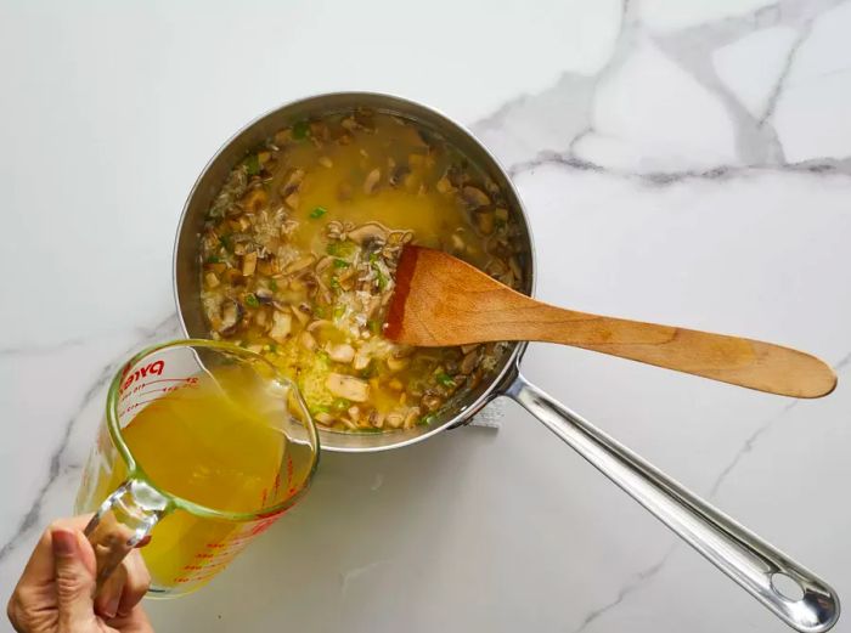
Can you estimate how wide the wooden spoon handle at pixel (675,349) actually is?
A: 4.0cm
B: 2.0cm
B
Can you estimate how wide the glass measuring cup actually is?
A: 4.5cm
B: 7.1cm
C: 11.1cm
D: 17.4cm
C
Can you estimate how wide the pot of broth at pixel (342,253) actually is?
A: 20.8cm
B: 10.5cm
A
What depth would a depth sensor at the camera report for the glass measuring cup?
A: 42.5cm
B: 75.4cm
B
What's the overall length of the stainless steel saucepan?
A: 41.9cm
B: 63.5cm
A
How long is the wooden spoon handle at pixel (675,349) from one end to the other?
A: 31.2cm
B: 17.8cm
B
